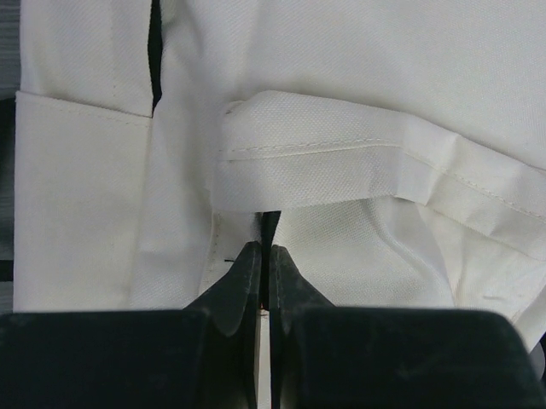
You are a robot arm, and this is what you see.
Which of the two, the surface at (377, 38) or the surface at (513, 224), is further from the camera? surface at (513, 224)
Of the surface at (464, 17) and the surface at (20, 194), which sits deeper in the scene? surface at (464, 17)
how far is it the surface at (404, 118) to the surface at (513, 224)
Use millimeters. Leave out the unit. 111
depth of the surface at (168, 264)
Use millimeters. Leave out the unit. 185
